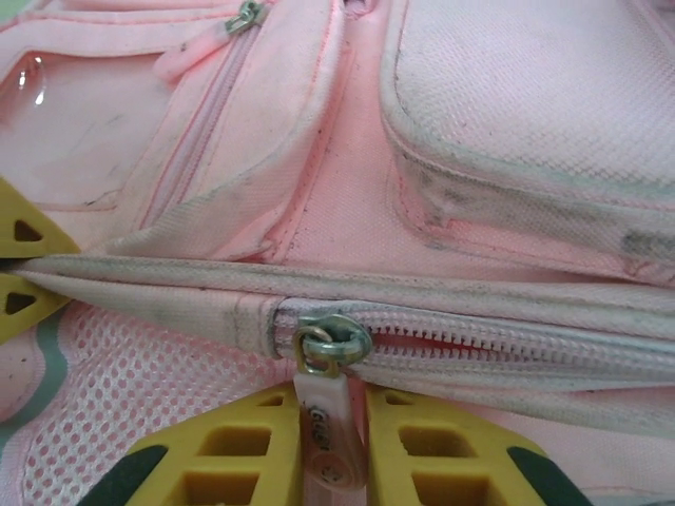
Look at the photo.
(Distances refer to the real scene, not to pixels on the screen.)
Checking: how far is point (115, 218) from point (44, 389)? approximately 4.8 centimetres
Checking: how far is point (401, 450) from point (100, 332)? approximately 8.3 centimetres
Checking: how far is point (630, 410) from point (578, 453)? approximately 1.5 centimetres
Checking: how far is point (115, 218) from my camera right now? approximately 11.9 centimetres
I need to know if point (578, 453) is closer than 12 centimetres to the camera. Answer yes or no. yes
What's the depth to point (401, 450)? approximately 6.3 centimetres
